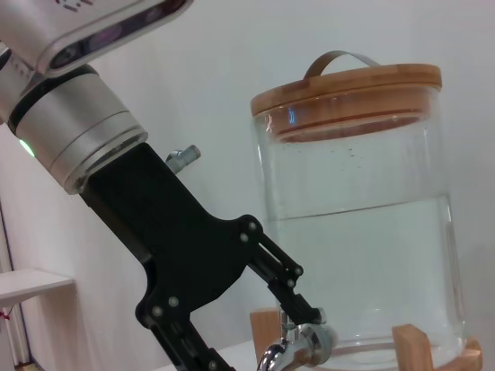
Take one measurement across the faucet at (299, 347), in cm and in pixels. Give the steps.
Physical span ~ 6.2 cm
Edges: (257, 370), (332, 329)
Span in pixels = sqrt((332 - 257)**2 + (370 - 329)**2) = 85 px
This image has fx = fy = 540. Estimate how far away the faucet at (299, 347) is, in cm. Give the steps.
Depth = focal length * physical span / span in pixels = 540 * 6.2 / 85 = 39.4 cm
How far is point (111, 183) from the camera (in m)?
0.30
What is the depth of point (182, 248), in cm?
30.9
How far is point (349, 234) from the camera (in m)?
0.40
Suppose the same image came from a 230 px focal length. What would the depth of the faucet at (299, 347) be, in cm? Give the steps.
Depth = focal length * physical span / span in pixels = 230 * 6.2 / 85 = 16.8 cm
